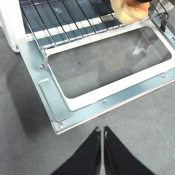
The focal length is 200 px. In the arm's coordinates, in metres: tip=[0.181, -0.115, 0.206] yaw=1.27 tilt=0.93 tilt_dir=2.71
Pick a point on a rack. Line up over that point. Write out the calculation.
Rack: pixel (65, 11)
Spot straight below the gripper: (82, 171)
Error right in the image ≈ -0.051 m
Error up in the image ≈ 0.291 m
Image right, in the arm's axes = (cos(yaw), sin(yaw)) = (cos(1.27), sin(1.27)) = (0.296, 0.955)
Image up, in the arm's axes = (-sin(yaw), cos(yaw)) = (-0.955, 0.296)
Move = error right × image right + error up × image up = -0.051 × (0.296, 0.955) + 0.291 × (-0.955, 0.296) = (-0.293, 0.037) m
Goal = tip + move = (0.181, -0.115) + (-0.293, 0.037) = (-0.112, -0.078) m
Distance to move = √((-0.293)² + 0.037²) = 0.295 m
Lined up before moving (within 0.02 m)? 0.295 ≥ 0.02, so no
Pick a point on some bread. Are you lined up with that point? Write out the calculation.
Bread: pixel (127, 9)
Spot straight below the gripper: (82, 171)
Error right in the image ≈ 0.044 m
Error up in the image ≈ 0.191 m
Image right, in the arm's axes = (cos(yaw), sin(yaw)) = (cos(1.27), sin(1.27)) = (0.296, 0.955)
Image up, in the arm's axes = (-sin(yaw), cos(yaw)) = (-0.955, 0.296)
Move = error right × image right + error up × image up = 0.044 × (0.296, 0.955) + 0.191 × (-0.955, 0.296) = (-0.169, 0.099) m
Goal = tip + move = (0.181, -0.115) + (-0.169, 0.099) = (0.012, -0.016) m
Distance to move = √((-0.169)² + 0.099²) = 0.196 m
Lined up (within 0.02 m)? 0.196 ≥ 0.02, so no
